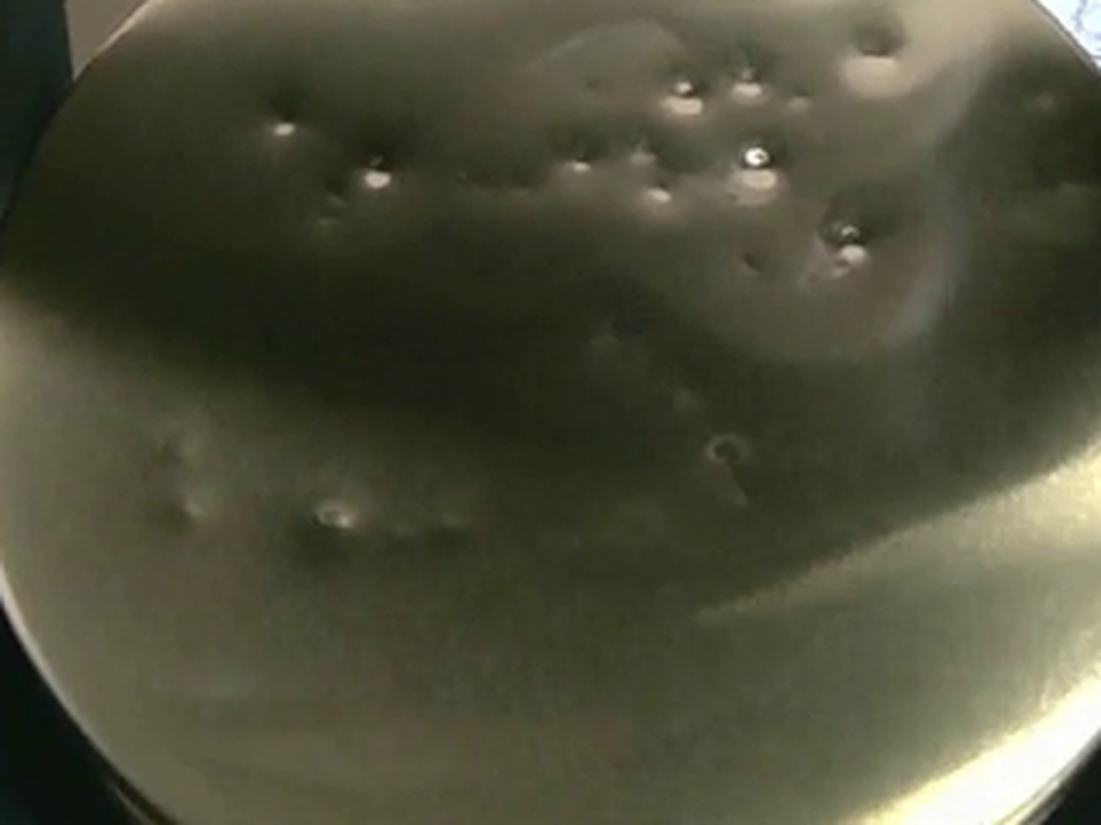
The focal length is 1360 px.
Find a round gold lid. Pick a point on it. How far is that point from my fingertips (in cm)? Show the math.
Where the fingertips would meet: at (595, 399), depth ≈ 14.9 cm
Round gold lid: at (595, 398), depth ≈ 8.5 cm
Ahead = object depth - fingertip depth = 8.5 - 14.9 = -6.4 cm
Right of the fingertips ≈ 0.1 cm
Down from the fingertips ≈ -0.8 cm
Straight-line distance = sqrt(ahead^2 + right^2 + down^2) = sqrt((-6.4)^2 + 0.1^2 + (-0.8)^2) = 6.5 cm
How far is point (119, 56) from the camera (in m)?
0.097
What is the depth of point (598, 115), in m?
0.094
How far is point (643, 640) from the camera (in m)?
0.077
